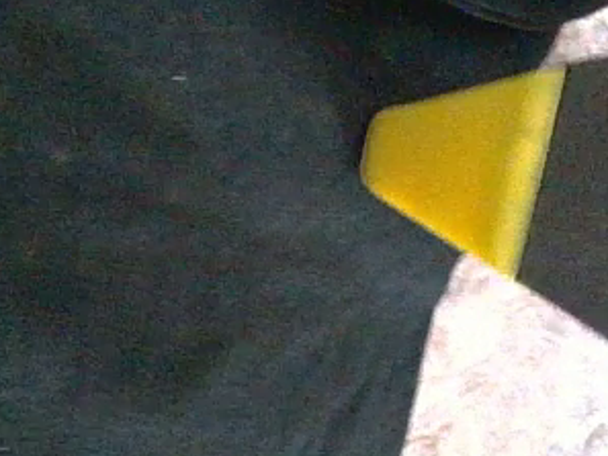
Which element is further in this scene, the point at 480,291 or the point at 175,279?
the point at 480,291

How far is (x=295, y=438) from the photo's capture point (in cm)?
19.4

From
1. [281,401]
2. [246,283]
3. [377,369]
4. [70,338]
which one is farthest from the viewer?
[377,369]

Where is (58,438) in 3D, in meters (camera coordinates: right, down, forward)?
(-0.043, 0.037, 0.134)

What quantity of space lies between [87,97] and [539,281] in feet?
0.255

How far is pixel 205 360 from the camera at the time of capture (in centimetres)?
15.7

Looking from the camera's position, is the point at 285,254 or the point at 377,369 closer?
the point at 285,254

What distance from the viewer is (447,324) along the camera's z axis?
0.271m

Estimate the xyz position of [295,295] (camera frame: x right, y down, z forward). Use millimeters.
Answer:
(-2, 15, 173)

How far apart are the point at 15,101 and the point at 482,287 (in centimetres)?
20.6

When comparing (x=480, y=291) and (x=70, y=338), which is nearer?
(x=70, y=338)

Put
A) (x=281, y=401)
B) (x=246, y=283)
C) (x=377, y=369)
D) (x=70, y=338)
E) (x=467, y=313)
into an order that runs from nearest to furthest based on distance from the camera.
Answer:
(x=70, y=338), (x=246, y=283), (x=281, y=401), (x=377, y=369), (x=467, y=313)

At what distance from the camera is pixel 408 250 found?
19.8 cm

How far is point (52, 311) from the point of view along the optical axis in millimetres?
125

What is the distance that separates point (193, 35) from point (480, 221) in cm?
5.6

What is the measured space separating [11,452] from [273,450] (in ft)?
0.246

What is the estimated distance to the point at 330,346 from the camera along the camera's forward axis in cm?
19.2

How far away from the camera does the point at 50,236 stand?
120 millimetres

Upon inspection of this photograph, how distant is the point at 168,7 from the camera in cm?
11.9

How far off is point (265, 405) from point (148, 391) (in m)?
0.039

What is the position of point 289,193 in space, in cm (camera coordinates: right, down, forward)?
(-0.3, -0.6, 15.5)

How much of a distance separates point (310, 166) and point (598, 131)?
51 millimetres

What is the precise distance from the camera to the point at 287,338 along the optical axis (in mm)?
177
